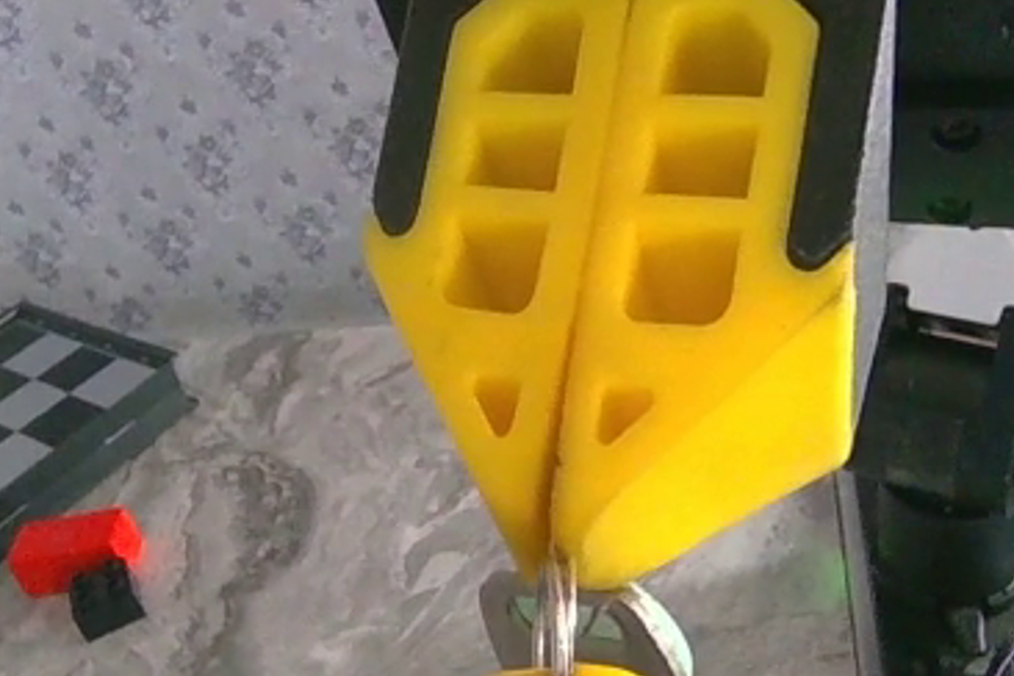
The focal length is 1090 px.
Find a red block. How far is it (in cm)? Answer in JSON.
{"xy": [54, 549], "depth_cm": 58.1}
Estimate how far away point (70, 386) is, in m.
0.691
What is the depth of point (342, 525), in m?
0.601
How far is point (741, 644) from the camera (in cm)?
49.1
